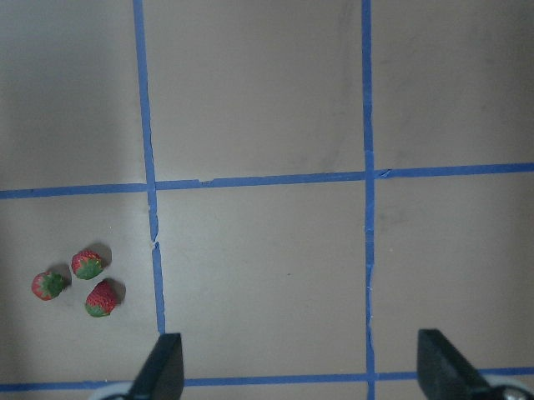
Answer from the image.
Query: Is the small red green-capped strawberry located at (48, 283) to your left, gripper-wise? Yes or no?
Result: yes
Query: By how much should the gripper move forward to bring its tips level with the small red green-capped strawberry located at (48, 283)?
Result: 25.9 cm
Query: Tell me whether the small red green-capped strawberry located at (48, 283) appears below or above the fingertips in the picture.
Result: above
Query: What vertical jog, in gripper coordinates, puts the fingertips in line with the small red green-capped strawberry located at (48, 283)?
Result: down: 6.1 cm
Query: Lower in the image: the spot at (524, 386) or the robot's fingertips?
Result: the spot at (524, 386)
